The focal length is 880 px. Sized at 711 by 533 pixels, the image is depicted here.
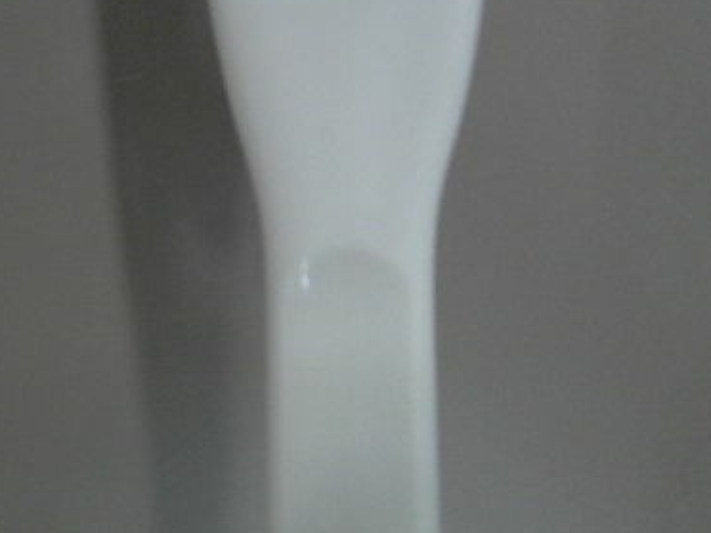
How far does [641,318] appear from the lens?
285 millimetres

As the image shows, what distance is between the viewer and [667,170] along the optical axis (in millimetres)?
270

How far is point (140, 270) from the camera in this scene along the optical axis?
0.25 m

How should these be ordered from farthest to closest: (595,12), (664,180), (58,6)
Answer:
1. (664,180)
2. (595,12)
3. (58,6)

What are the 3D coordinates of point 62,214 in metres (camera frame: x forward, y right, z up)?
(0.241, -0.082, 0.014)

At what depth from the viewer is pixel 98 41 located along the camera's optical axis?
0.750ft

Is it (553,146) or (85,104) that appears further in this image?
(553,146)

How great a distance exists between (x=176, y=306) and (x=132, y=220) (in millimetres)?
29

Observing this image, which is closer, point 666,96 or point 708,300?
point 666,96

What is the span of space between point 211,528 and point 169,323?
0.230 ft

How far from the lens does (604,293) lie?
0.918 feet

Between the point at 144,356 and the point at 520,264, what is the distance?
0.379 feet

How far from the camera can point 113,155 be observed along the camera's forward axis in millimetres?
239

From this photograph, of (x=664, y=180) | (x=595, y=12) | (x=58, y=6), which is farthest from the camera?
(x=664, y=180)

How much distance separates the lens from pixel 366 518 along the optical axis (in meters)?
0.19

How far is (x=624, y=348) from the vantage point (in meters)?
0.29

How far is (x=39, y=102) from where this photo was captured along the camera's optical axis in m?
0.23

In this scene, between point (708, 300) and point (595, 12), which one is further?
point (708, 300)

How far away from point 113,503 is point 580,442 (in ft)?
0.49

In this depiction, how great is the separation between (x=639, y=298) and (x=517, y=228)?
0.05m

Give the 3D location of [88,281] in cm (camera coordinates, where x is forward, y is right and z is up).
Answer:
(24.9, -7.7, -0.5)

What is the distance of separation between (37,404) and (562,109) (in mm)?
176

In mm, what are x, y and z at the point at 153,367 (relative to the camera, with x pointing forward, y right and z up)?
(260, -60, -30)
